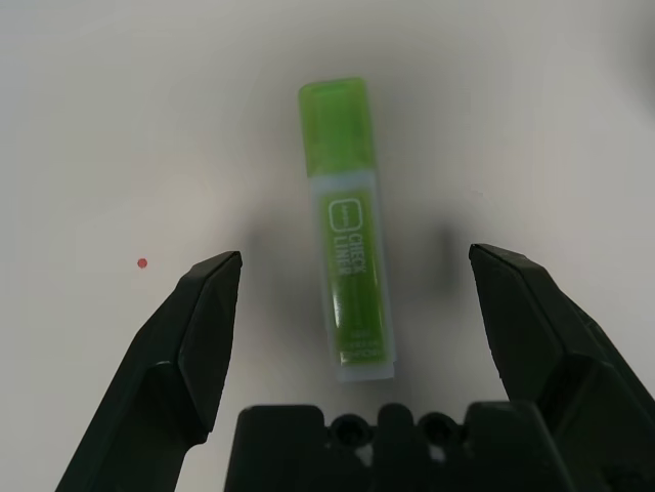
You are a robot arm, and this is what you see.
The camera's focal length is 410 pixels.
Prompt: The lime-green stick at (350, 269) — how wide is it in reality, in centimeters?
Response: I'd say 2.1 cm.

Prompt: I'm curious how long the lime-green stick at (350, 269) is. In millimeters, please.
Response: Approximately 106 mm.

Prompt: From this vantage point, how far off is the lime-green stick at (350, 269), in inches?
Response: Close to 5.6 in.

